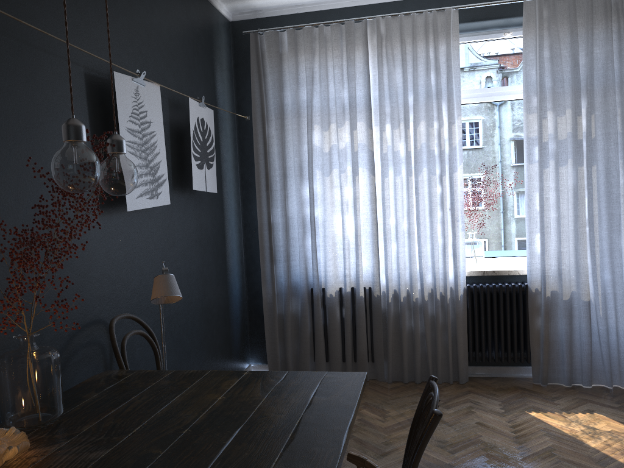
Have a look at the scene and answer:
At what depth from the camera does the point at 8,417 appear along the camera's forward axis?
1.64 meters

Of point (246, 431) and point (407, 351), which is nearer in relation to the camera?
point (246, 431)

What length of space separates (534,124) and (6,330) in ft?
11.5

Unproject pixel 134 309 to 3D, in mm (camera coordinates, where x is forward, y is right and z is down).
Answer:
(2810, -924, 350)

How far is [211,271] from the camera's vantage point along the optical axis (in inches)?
152

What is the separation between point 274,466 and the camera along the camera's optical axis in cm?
135

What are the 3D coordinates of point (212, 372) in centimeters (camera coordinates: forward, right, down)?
(219, -40, 53)

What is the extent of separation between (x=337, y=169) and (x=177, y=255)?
1.50 meters

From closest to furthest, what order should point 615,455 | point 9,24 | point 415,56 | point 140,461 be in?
point 140,461 < point 9,24 < point 615,455 < point 415,56

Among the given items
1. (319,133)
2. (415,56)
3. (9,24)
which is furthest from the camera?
(319,133)

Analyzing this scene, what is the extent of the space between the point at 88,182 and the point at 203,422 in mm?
822

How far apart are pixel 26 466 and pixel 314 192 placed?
3103 millimetres

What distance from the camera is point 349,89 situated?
4.10m

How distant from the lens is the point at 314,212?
13.9 feet

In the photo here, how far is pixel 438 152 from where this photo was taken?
4.01 metres

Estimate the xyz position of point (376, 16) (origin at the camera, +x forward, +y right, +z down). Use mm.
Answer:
(4031, 480, -1685)

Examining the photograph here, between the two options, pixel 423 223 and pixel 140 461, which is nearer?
pixel 140 461

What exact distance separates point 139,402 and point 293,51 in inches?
122

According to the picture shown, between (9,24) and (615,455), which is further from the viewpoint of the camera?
(615,455)

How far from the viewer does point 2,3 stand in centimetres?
199

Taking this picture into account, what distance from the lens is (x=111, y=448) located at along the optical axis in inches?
59.2

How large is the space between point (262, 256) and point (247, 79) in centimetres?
146

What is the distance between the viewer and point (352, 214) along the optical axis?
13.9 feet
